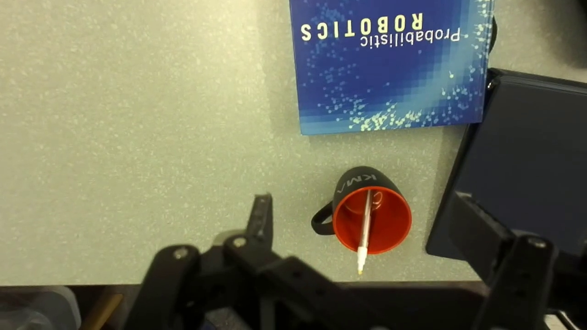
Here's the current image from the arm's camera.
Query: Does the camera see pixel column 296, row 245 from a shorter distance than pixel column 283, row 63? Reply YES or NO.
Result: NO
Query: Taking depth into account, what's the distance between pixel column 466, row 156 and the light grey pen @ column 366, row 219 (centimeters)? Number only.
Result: 14.5
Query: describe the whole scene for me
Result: A light speckled tabletop is seen from above, with a blue book at the top and a dark mug below it near the table edge. A flat dark rectangular object sits on the right. Black gripper parts cover the bottom of the view.
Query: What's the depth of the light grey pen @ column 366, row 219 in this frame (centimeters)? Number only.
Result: 41.3
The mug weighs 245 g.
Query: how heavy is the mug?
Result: The mug weighs 245 g.
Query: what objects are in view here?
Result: There's a book, a mug with a pen in it, a flat dark rectangular object and parts of a black gripper.
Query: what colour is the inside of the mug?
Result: It's orange-red.
